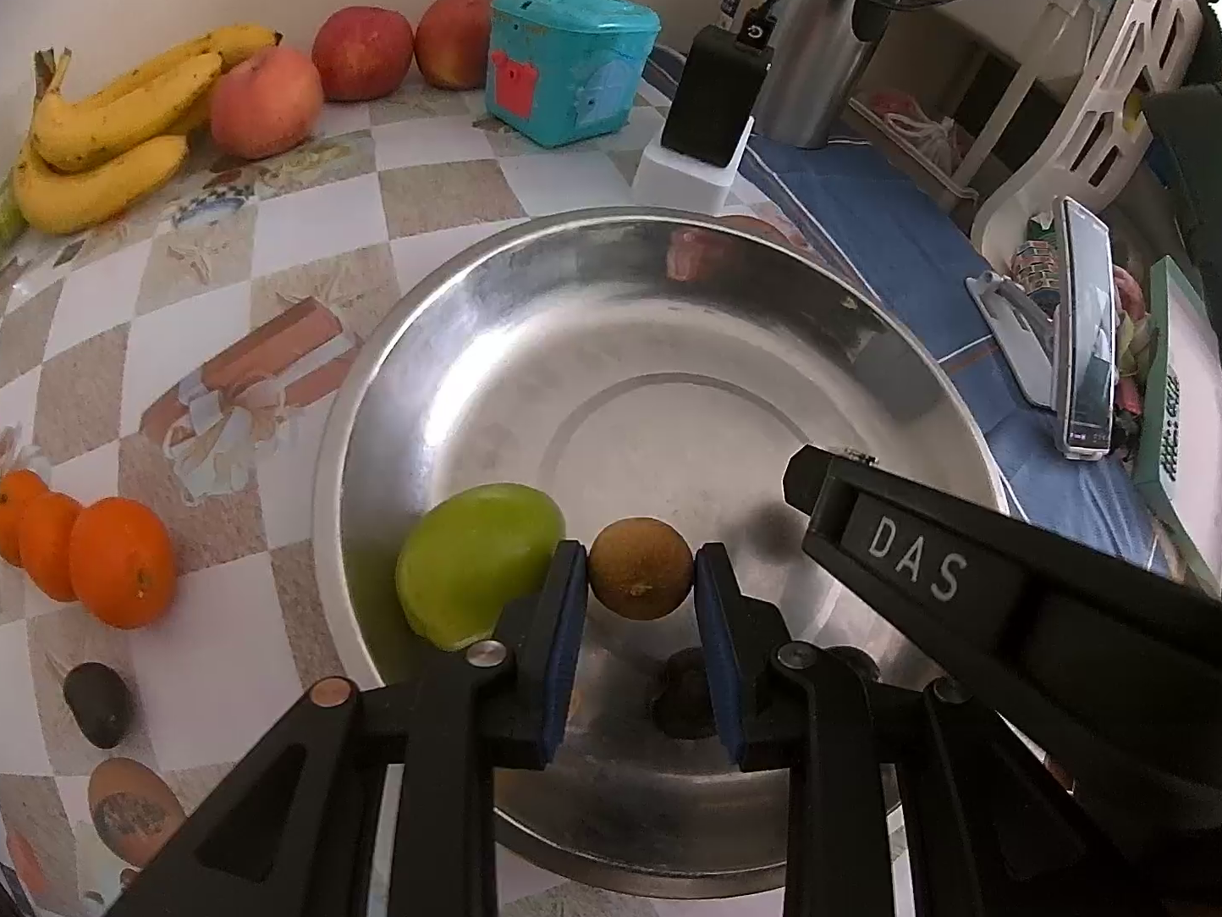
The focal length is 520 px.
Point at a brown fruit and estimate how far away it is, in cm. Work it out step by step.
Pixel: (636, 558)
Edges: (640, 517), (640, 620)
Apparent span = 620 - 517 = 103 px
Real span ~ 2.5 cm
Distance = focal length * real span / apparent span = 520 * 2.5 / 103 = 12.6 cm
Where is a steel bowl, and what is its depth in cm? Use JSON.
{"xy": [613, 360], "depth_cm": 19.7}
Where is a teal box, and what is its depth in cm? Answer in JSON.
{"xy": [566, 50], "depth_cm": 21.4}
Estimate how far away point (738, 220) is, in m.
0.271
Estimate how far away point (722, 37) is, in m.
0.193
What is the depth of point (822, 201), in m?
0.310
